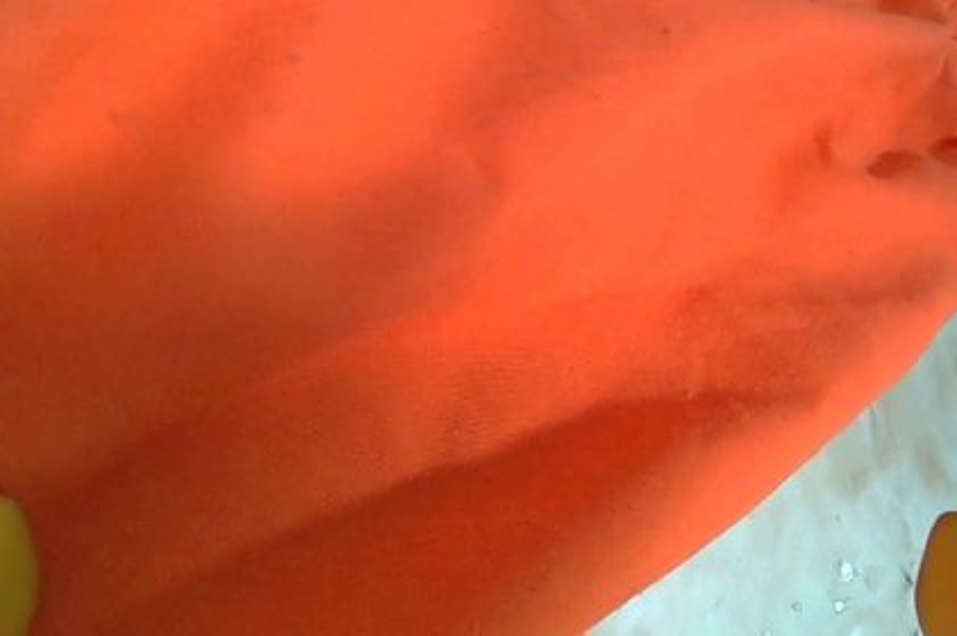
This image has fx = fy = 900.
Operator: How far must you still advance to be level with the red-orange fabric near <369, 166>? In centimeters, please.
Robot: 7.1
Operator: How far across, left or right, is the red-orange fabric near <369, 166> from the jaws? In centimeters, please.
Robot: 1.8 to the left
